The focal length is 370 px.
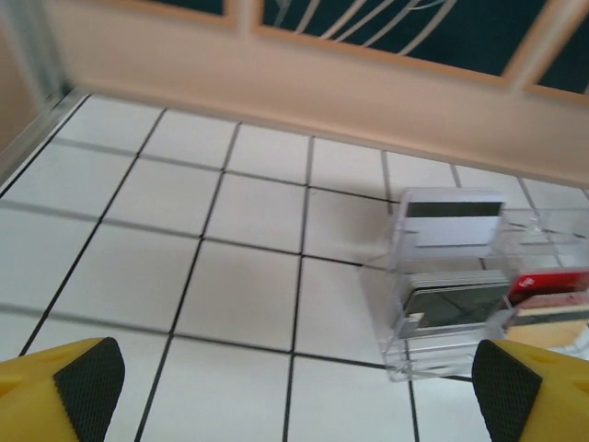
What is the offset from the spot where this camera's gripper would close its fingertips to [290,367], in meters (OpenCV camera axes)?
(-0.003, 0.082, 0.197)

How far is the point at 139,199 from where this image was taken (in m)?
0.376

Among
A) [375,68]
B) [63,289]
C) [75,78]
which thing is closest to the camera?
[63,289]

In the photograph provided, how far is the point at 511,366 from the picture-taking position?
7.9 centimetres

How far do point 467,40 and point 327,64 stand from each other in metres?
0.166

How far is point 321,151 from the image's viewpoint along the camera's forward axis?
0.475 meters

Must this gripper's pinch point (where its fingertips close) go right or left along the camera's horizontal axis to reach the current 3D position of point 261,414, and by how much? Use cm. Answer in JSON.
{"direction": "left", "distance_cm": 2.4}

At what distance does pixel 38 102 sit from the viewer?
475mm

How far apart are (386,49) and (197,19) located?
231 millimetres

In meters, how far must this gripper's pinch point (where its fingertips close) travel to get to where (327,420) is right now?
0.210

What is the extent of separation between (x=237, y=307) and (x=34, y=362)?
244 millimetres

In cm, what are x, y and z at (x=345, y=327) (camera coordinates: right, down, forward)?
(4.7, 9.2, 32.1)

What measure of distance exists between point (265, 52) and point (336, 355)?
1.201 feet

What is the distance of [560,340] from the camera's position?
322mm

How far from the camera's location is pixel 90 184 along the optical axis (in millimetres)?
379

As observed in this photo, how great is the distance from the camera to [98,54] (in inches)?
18.70

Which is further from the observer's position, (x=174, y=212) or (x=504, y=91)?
(x=504, y=91)

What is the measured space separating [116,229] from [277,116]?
0.275m

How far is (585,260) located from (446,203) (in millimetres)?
271

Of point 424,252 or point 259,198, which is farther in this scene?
point 259,198

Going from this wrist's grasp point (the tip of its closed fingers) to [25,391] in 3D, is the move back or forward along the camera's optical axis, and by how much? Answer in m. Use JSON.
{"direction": "back", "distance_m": 0.028}

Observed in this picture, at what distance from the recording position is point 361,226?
40.2 centimetres

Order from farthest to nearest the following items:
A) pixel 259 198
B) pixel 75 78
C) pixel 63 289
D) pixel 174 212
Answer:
pixel 75 78, pixel 259 198, pixel 174 212, pixel 63 289

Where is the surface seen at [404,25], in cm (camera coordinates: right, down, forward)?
(13.0, -22.9, 41.9)

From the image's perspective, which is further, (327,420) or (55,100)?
(55,100)

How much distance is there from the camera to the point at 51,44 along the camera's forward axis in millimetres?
464

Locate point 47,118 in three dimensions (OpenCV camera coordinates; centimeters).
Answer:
(-30.1, -12.8, 44.1)
